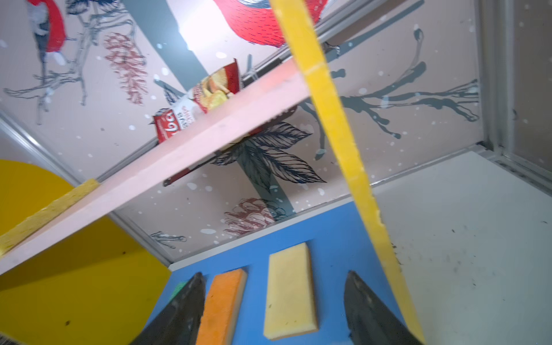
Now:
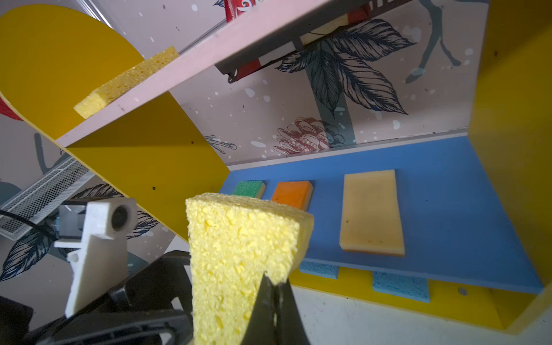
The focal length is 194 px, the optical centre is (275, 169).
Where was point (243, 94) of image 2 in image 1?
[186, 188]
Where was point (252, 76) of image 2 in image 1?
[189, 174]
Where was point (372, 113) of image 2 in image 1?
[300, 186]
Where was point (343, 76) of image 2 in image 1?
[268, 161]
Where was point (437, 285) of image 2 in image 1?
out of view
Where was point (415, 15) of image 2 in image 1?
[304, 117]
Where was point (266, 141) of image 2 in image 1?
[215, 226]
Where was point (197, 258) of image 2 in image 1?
out of view
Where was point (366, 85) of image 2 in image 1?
[287, 165]
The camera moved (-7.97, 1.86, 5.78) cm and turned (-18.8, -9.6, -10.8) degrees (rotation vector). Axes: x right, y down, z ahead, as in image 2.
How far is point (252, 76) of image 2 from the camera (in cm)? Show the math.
Match in image 1: (189, 174)
Lens distortion: small, but non-square pixels can throw off triangulation
Depth ~ 60.9 cm
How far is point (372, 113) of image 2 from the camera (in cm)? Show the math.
Match in image 1: (300, 186)
Lens distortion: small
With the camera's turn undone = (300, 186) rotated by (18.8, 9.6, 10.8) degrees = (337, 129)
Parallax in x = 337 - 372 = -35 px
Pixels from centre = 337 - 275 = 62 px
Depth = (focal length * move right - pixels from centre * move ahead) / parallax = (194 * (-7.97) - 62 * 5.78) / (-35) = (-1546.18 - 358.36) / (-35) = -1904.54 / (-35) = 54.4 cm
